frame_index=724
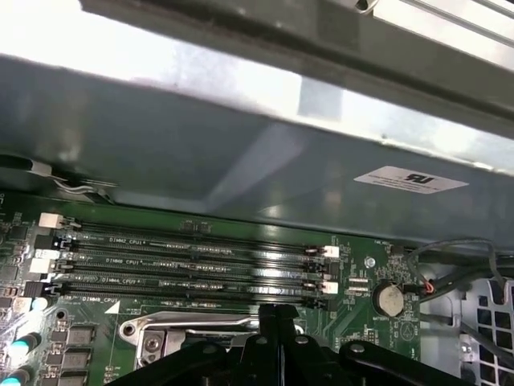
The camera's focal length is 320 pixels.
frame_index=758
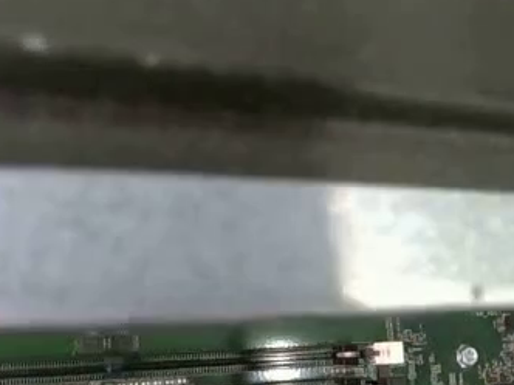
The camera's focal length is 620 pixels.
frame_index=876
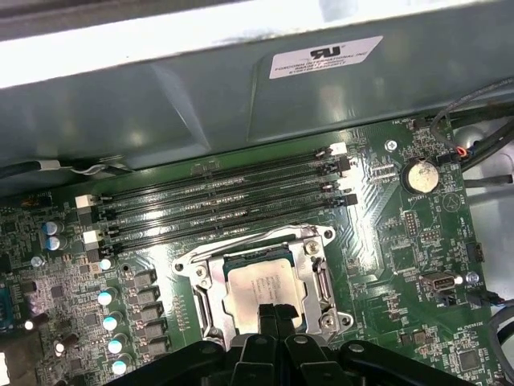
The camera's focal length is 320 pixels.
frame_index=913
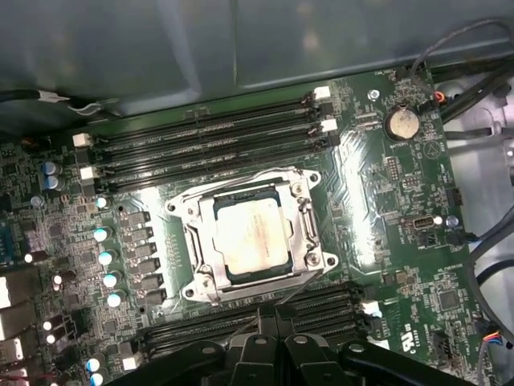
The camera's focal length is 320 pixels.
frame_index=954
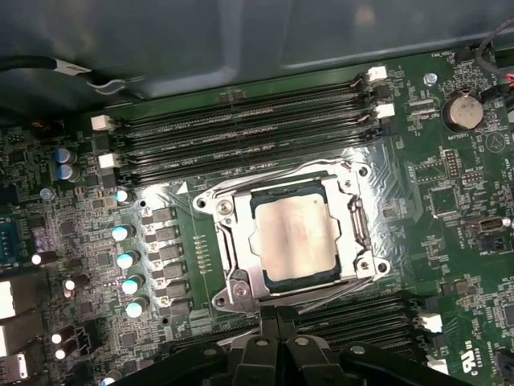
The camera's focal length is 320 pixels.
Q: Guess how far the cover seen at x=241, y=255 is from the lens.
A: From the lens, the cover seen at x=241, y=255 is about 173 millimeters away.
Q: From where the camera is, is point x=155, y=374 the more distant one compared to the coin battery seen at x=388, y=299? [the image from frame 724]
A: No.
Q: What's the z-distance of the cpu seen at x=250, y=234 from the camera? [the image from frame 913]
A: Judging by eye, the cpu seen at x=250, y=234 is 199 millimeters from the camera.
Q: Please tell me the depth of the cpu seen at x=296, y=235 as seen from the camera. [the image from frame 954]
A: The z-distance from the camera to the cpu seen at x=296, y=235 is 173 millimeters.
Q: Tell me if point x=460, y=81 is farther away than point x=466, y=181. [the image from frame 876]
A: No.
